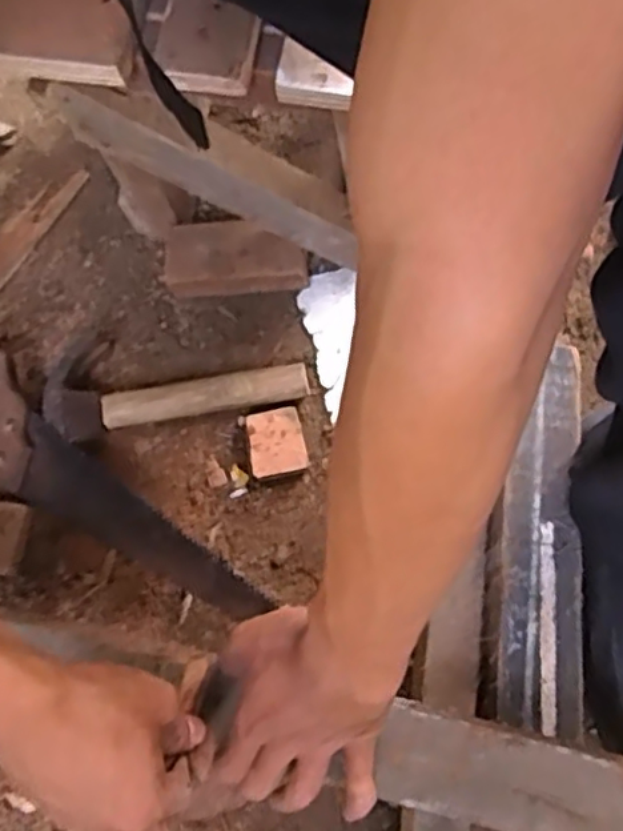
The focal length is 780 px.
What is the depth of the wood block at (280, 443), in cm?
64.8
